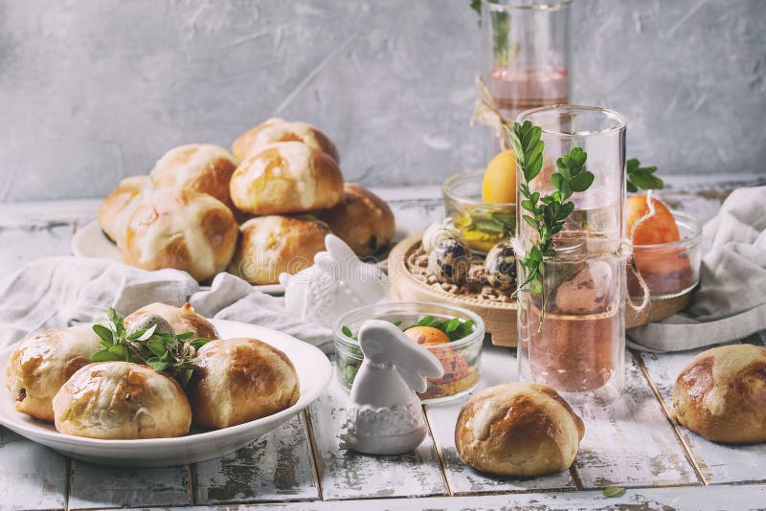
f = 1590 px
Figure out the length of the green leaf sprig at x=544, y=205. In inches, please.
4.6
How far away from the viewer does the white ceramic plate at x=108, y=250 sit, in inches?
49.4
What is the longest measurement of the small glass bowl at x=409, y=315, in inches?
3.8
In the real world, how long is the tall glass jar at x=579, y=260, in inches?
7.0
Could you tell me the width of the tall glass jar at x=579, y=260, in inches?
2.6
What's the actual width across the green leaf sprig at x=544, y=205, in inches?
1.6
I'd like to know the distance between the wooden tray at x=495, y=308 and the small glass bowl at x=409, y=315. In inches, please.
2.3
